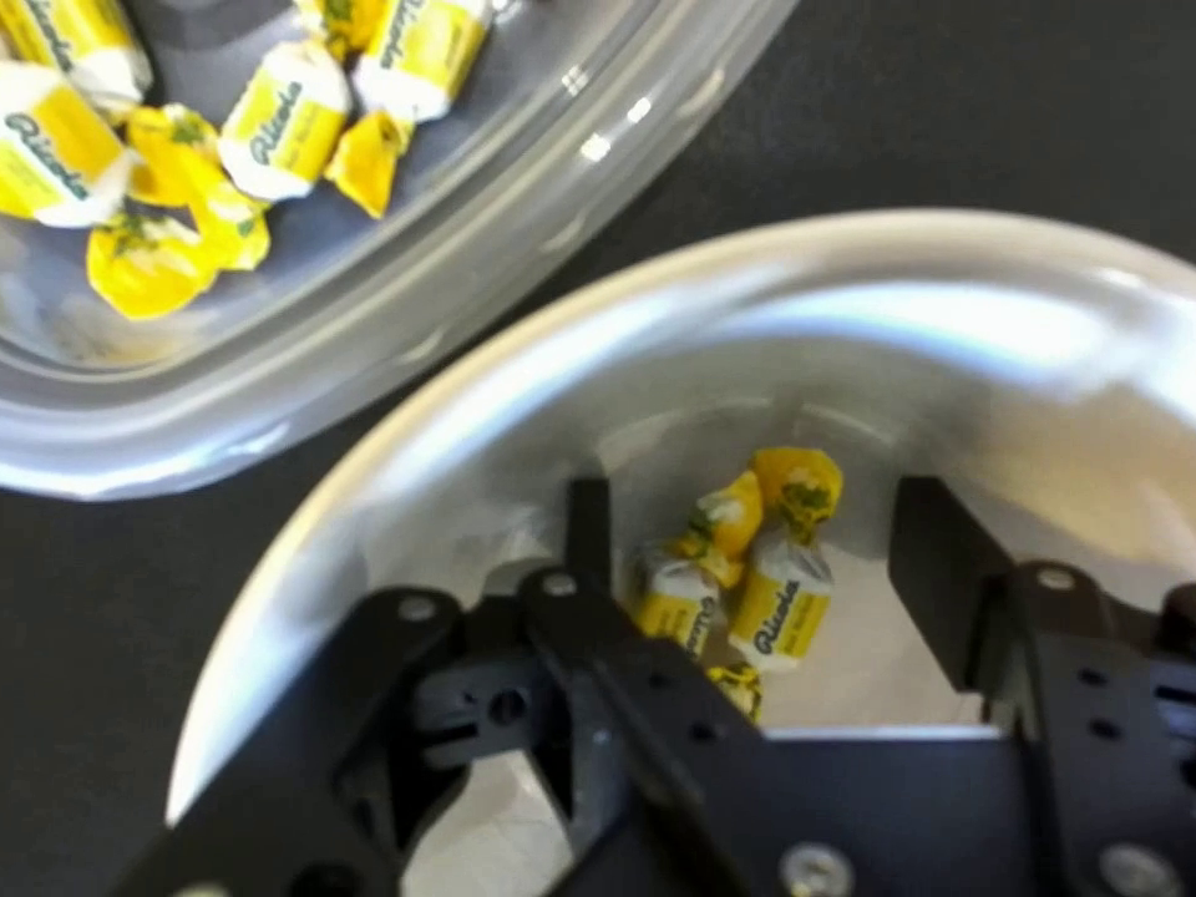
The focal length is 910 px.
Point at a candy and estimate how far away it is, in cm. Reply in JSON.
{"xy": [284, 122], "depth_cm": 14.2}
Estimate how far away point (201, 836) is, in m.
0.081
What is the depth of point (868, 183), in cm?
17.0
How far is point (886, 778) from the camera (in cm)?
9.0
